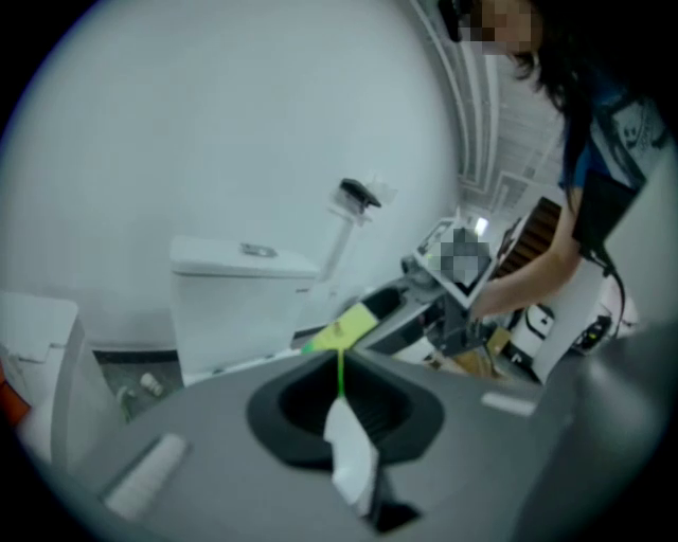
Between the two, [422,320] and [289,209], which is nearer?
[422,320]

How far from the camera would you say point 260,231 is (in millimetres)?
606

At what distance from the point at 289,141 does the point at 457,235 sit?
666 mm

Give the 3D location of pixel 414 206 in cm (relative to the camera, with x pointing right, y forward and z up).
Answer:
(72.5, 143.3, 63.2)

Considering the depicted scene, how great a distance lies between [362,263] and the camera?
4.110 feet

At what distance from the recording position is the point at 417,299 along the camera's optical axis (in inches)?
6.24

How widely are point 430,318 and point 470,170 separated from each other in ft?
9.858

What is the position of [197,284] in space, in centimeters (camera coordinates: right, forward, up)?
(-25.8, 23.0, -2.4)

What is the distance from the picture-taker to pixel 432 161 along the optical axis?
128.5 cm

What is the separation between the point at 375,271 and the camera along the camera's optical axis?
1473 millimetres

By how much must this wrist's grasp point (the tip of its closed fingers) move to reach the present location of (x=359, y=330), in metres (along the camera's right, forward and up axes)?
(0.013, 0.067, -0.016)

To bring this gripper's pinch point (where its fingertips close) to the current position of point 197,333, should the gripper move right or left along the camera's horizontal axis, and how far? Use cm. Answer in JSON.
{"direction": "left", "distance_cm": 31.8}

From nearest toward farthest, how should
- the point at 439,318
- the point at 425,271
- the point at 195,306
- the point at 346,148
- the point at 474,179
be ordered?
the point at 439,318
the point at 425,271
the point at 195,306
the point at 346,148
the point at 474,179

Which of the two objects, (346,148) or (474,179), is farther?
(474,179)

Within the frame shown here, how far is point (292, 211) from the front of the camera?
66.4 cm

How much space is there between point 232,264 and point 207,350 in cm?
23.7

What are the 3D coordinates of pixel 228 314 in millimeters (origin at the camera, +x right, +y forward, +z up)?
(-250, 304, -98)

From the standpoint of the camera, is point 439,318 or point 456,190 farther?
point 456,190

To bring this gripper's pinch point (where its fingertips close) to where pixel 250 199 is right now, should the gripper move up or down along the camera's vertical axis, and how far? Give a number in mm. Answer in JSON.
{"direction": "up", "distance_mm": 320}

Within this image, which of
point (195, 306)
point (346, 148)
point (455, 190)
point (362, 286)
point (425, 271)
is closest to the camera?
point (425, 271)

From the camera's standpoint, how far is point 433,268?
0.458 feet

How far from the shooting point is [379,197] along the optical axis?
2.746 ft

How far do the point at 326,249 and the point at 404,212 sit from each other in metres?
0.872

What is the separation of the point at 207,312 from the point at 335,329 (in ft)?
0.901

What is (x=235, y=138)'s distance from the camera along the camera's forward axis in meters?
0.375

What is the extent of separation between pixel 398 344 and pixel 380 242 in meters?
1.218

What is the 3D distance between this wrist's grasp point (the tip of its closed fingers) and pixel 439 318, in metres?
0.109
